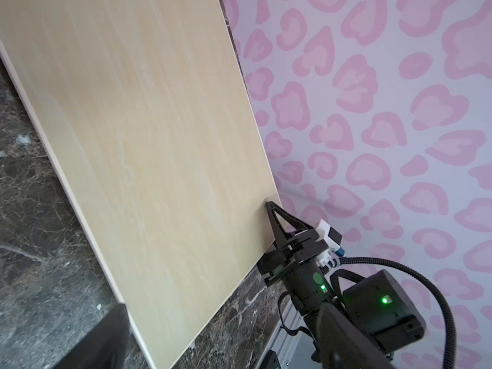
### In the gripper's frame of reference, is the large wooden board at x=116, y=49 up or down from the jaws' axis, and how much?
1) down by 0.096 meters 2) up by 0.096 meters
2) up by 0.096 meters

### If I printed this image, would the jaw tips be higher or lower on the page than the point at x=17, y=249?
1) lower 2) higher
1) lower

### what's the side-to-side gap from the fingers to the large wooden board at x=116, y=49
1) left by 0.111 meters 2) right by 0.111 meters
1) left by 0.111 meters

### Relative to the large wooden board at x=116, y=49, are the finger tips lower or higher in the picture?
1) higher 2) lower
2) lower

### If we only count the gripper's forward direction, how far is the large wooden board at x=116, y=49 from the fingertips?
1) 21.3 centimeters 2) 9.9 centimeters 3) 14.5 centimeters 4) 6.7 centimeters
1) 21.3 centimeters

